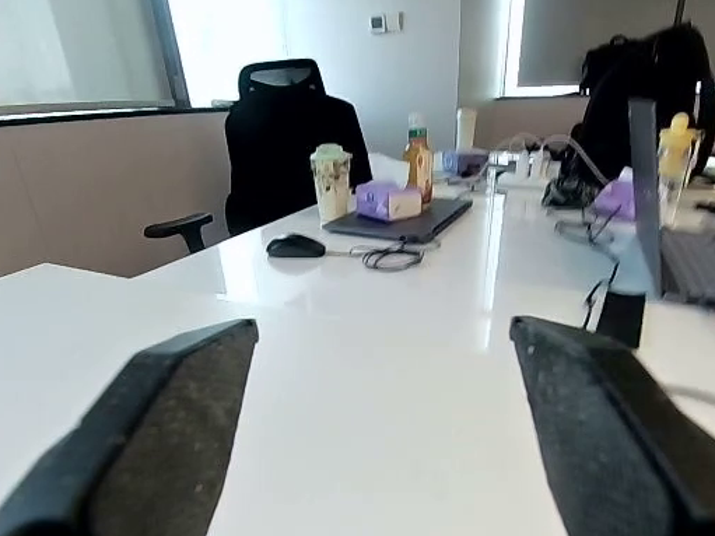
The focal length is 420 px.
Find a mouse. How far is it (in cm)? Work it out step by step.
Location: (293, 245)
Edge pixels: (269, 244), (325, 247)
Size in the image = sqrt((325 - 269)^2 + (247 - 244)^2) = 56 px
True size ≈ 9.8 cm
Distance = focal length * true size / size in the image = 420 * 9.8 / 56 = 73.5 cm
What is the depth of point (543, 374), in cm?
8.7
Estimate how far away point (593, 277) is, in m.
0.649
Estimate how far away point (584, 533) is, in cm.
7.1
